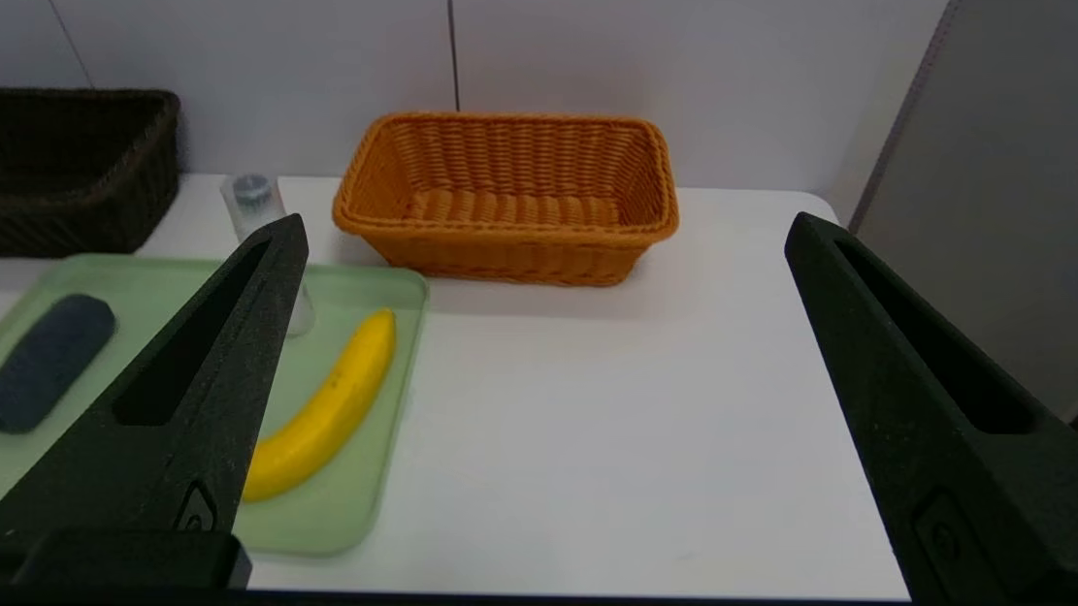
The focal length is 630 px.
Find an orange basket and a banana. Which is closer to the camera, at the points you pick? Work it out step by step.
Orange basket: pixel (508, 197), depth ≈ 67.4 cm
Banana: pixel (293, 454), depth ≈ 41.6 cm
Comparison: 41.6 < 67.4
Closer to the camera: banana
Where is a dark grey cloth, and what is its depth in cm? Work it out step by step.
Location: (55, 350)
Edges: (17, 344), (68, 386)
Size in the image = √((68 − 17)² + (386 − 344)²) = 66 px
Actual size ≈ 4.8 cm
Distance from the camera = focal length × actual size / size in the image = 630 × 4.8 / 66 = 45.8 cm
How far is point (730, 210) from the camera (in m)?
0.645
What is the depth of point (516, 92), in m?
0.636
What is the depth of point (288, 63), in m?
0.640
